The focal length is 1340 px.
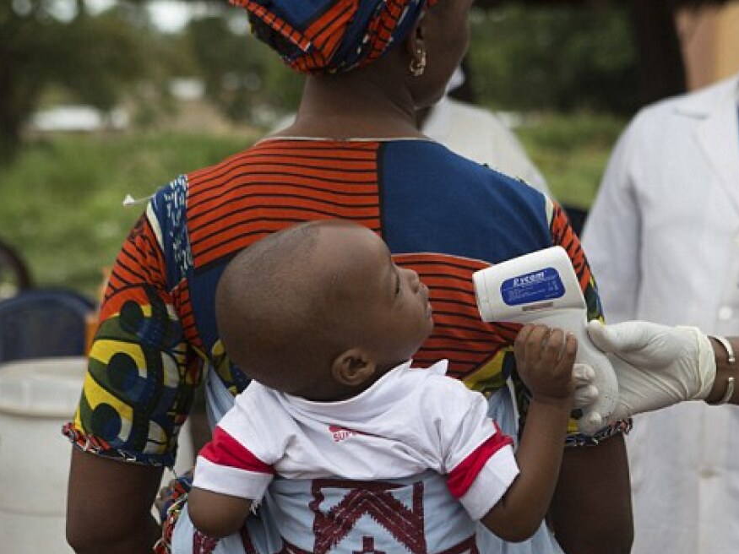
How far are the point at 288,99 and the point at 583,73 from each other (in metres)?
13.2

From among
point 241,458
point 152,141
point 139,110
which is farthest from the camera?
point 139,110

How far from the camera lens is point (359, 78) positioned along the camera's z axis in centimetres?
167

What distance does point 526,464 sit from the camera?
5.00ft

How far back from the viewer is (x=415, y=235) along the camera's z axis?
1601 mm

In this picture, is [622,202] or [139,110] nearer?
[622,202]

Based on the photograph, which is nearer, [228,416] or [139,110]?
[228,416]

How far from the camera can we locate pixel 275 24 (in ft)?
5.17

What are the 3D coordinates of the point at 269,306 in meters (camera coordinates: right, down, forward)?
(-0.11, 0.03, 1.44)

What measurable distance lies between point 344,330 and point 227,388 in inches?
12.3

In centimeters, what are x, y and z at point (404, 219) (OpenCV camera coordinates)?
(4, -7, 160)

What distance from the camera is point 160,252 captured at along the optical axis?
1.67 metres

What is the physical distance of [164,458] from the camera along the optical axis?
1759mm

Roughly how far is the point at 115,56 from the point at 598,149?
23.9 ft

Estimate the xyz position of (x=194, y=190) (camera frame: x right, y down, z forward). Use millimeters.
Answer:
(-214, -106, 1652)

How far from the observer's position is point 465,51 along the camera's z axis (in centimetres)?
175

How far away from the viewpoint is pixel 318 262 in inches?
56.6

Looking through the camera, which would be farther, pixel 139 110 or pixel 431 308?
pixel 139 110

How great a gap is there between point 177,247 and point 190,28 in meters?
21.6

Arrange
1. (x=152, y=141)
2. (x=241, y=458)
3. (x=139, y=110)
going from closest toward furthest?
1. (x=241, y=458)
2. (x=152, y=141)
3. (x=139, y=110)

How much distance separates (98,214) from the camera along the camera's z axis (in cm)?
1612

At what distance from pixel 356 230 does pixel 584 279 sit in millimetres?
358

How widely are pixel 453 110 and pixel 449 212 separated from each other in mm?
2113
